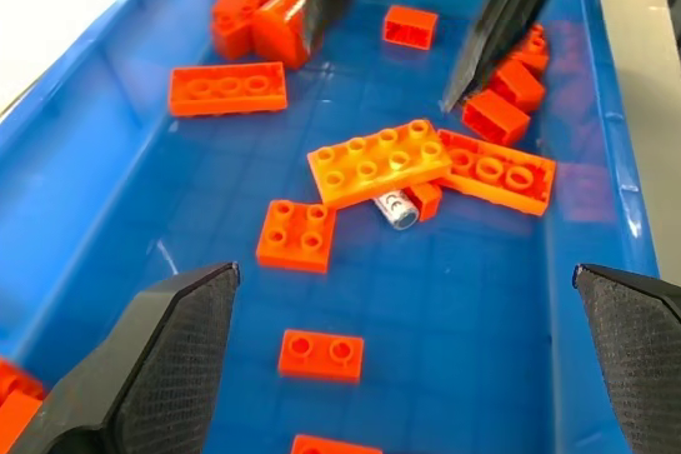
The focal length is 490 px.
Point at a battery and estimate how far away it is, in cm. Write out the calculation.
Pixel: (395, 209)
Edges: (387, 194), (410, 226)
Span in pixels = sqrt((410 - 387)^2 + (226 - 194)^2) = 39 px
Real span ≈ 1.8 cm
Depth = focal length * real span / span in pixels = 490 * 1.8 / 39 = 22.6 cm
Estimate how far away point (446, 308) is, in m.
0.204
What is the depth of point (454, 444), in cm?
17.3
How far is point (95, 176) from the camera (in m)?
0.215
